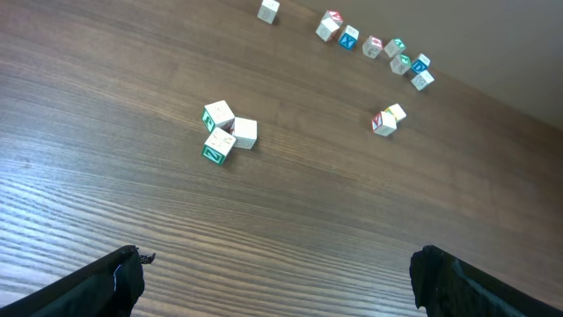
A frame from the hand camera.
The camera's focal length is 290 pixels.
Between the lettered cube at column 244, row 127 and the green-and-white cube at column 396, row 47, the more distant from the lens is the green-and-white cube.
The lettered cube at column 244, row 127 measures 34 mm across.
